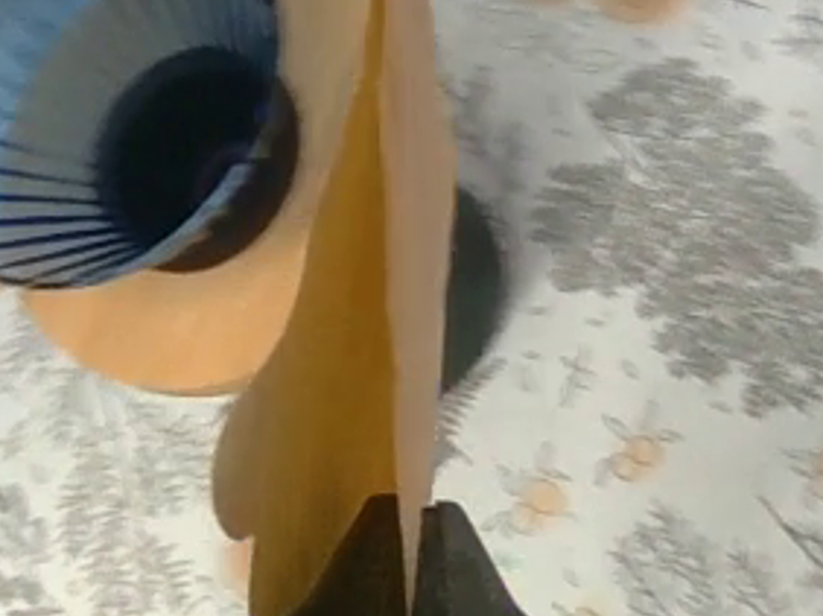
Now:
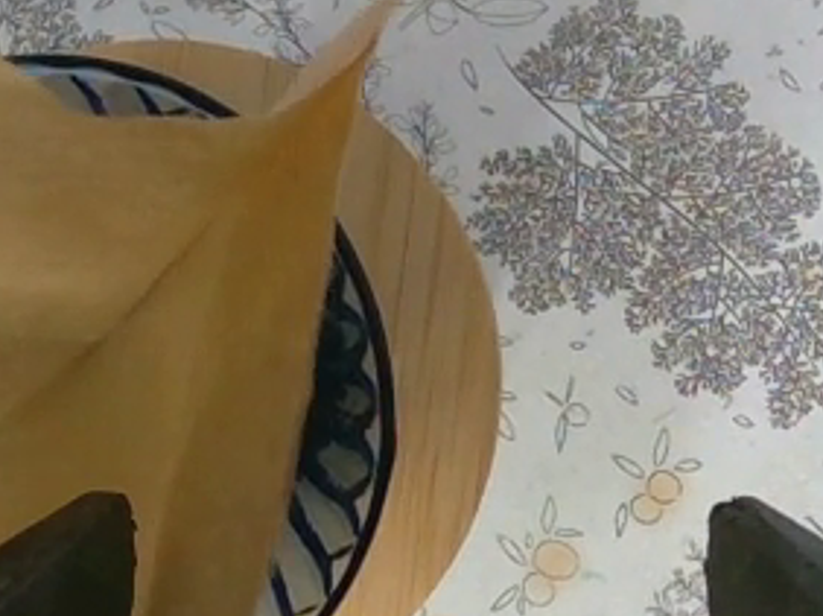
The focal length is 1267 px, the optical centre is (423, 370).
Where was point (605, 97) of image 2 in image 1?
[653, 133]
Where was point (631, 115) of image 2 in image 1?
[671, 148]
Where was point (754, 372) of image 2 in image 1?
[736, 366]
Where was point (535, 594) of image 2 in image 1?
[520, 522]
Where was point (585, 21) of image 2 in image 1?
[649, 74]
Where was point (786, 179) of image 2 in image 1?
[790, 213]
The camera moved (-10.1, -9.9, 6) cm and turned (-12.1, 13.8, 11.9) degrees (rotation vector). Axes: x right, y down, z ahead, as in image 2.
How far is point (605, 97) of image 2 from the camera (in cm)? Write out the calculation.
Same point in image 1: (653, 133)
Lens distortion: small
Corrected for the turn = (653, 133) rotated by (12.1, -13.8, -11.9) degrees = (265, -169)
Shift in x = 265 - 605 = -340 px
Pixels from centre = 265 - 423 = -158 px
Depth = (focal length * move right - pixels from centre * move ahead) / shift = (1267 * (-10.1) - (-158) * 6) / (-340) = (-12796.7 - (-948)) / (-340) = -11848.7 / (-340) = 34.8 cm
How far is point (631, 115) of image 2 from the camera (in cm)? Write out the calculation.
Same point in image 1: (671, 148)
Lens distortion: small
Corrected for the turn = (671, 148) rotated by (12.1, -13.8, -11.9) degrees = (287, -155)
Shift in x = 287 - 631 = -344 px
Pixels from centre = 287 - 423 = -136 px
Depth = (focal length * move right - pixels from centre * move ahead) / shift = (1267 * (-10.1) - (-136) * 6) / (-344) = (-12796.7 - (-816)) / (-344) = -11980.7 / (-344) = 34.8 cm
